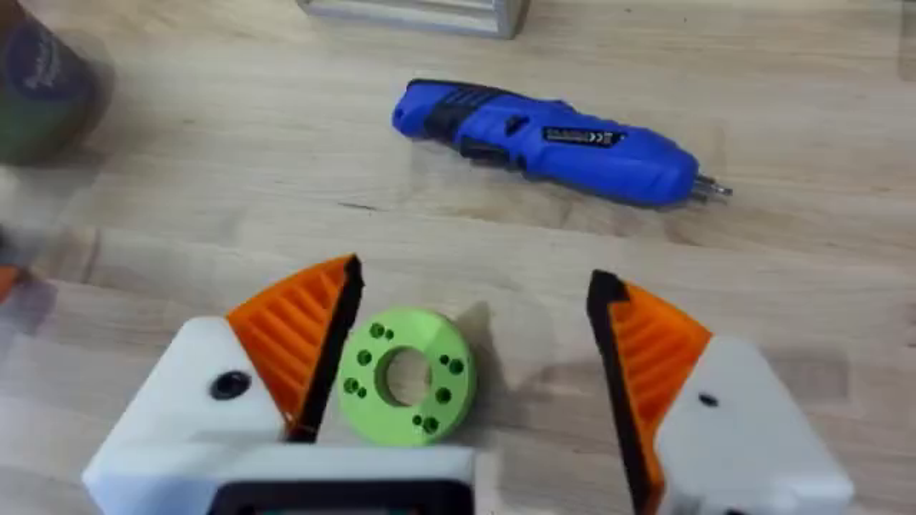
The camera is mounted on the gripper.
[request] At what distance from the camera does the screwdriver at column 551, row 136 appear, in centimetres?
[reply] 32.7 centimetres
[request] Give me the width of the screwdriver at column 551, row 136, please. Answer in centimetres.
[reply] 4.7 centimetres
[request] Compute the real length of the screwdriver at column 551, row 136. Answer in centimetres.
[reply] 22.0 centimetres
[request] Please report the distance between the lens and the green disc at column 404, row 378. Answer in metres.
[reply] 0.344 metres
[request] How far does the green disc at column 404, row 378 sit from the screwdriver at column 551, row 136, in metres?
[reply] 0.182 metres
